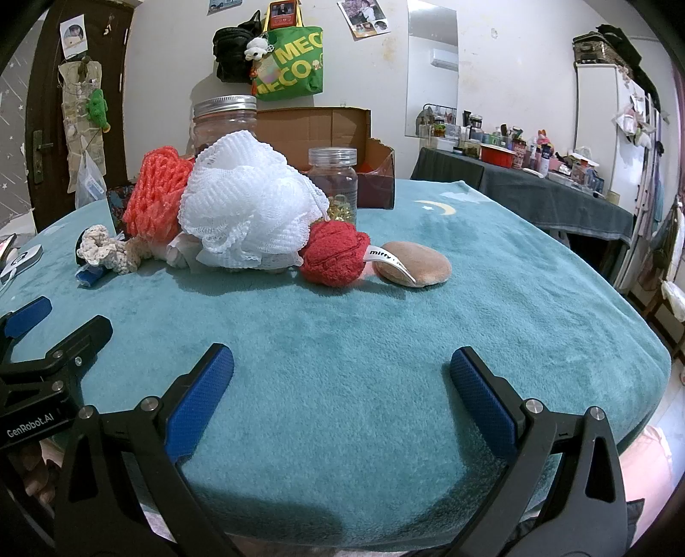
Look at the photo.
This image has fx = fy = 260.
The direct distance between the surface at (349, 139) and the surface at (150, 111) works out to 147.1 cm.
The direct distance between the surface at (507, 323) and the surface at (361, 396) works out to 9.8 cm.
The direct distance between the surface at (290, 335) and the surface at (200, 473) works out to 7.8 cm.
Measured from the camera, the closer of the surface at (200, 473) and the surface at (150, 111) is the surface at (200, 473).
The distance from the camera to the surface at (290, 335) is 12.5 cm.
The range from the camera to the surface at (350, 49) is 98.9 cm.
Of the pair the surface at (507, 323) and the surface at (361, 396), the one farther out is the surface at (507, 323).
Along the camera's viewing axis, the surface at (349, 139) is 48.8 cm out.
